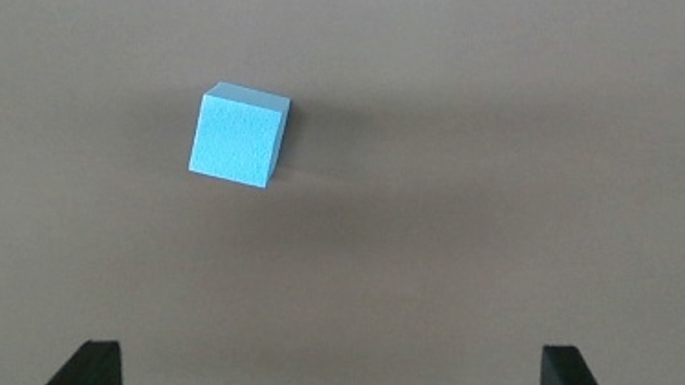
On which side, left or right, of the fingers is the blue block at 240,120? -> left
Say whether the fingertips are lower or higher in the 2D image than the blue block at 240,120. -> lower
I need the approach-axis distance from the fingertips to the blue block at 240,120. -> about 37 centimeters
